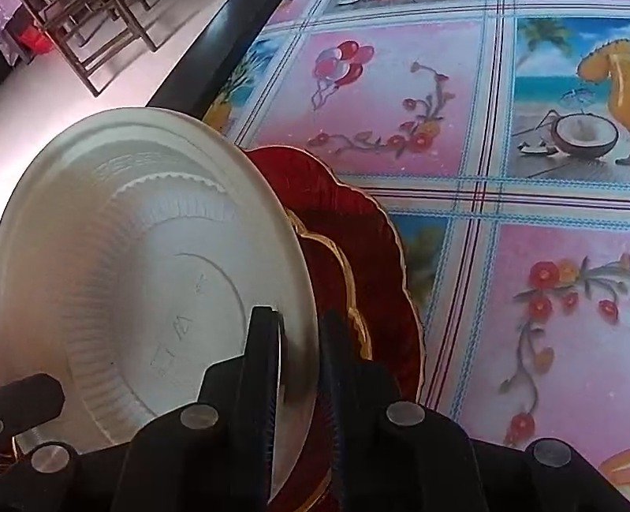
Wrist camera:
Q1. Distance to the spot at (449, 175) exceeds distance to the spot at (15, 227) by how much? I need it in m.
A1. 0.045 m

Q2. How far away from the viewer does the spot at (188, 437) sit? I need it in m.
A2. 0.077 m

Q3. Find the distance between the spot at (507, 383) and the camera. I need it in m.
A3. 0.159 m

